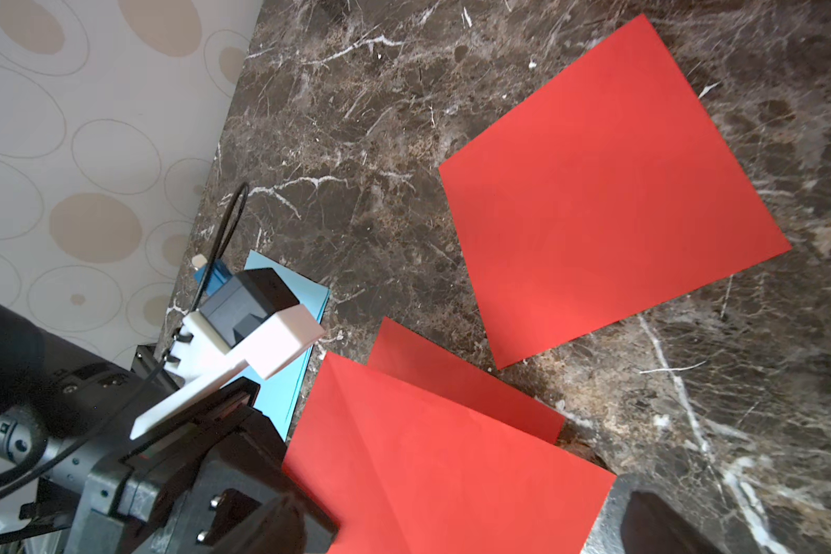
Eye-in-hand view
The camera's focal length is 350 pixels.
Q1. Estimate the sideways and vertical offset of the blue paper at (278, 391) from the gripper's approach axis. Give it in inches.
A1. left 8.5 in and down 6.7 in

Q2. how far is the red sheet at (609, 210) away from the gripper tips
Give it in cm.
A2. about 21.9 cm

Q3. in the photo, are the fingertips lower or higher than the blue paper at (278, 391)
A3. lower

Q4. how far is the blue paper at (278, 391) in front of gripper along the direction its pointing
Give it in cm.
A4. about 26.4 cm

